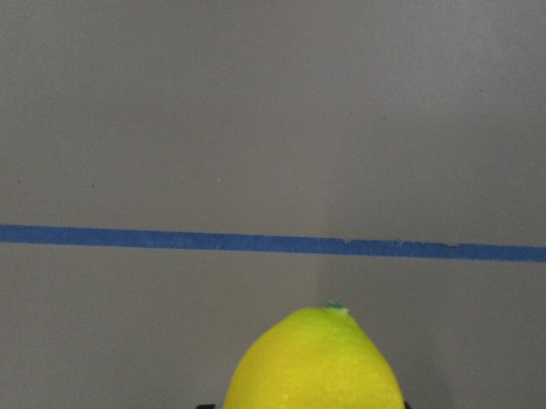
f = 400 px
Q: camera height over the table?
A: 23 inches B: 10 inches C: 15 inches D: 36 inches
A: B: 10 inches
